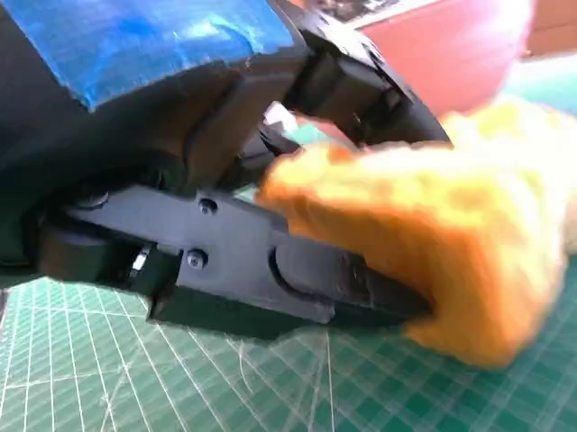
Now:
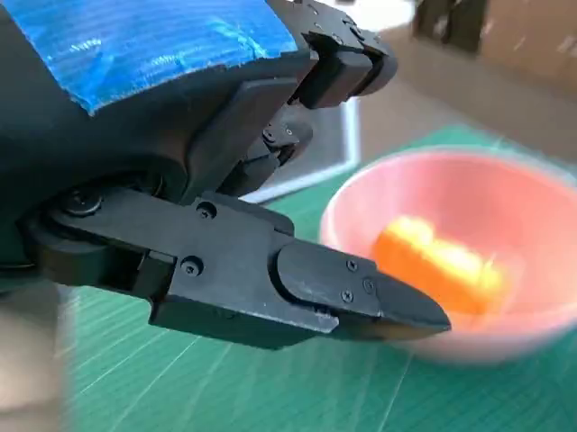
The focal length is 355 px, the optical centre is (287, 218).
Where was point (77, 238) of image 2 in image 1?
on the gripper
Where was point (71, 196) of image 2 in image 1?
on the gripper
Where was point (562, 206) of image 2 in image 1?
out of view
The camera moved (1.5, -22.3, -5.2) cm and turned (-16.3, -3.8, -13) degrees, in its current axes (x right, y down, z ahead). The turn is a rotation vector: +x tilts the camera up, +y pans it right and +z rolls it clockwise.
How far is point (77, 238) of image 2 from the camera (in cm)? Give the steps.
Same point in image 1: it moves with the camera, so can't triangulate
Depth by eye ≈ 6.2 cm
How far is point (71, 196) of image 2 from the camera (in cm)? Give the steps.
Same point in image 1: it moves with the camera, so can't triangulate
Depth by eye ≈ 6.1 cm
